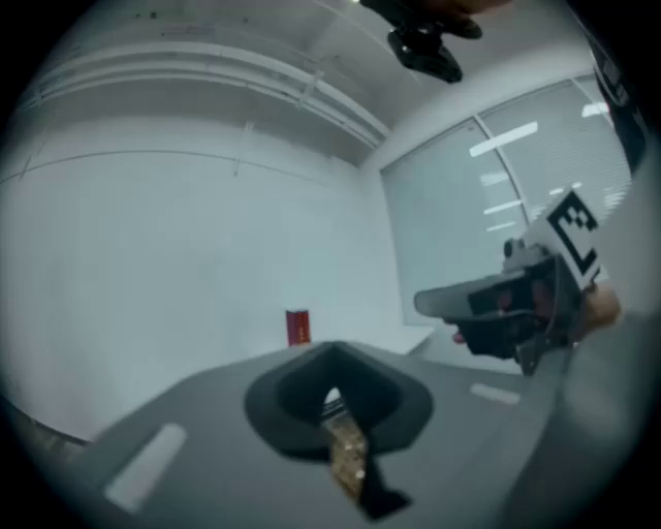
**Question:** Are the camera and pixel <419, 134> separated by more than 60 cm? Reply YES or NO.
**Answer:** YES

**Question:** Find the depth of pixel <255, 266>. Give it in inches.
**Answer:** 36.7 in

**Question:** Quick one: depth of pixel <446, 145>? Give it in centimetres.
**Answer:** 94.4 cm

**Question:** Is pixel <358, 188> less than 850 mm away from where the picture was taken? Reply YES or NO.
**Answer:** NO

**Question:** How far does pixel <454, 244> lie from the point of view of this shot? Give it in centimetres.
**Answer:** 97.5 cm

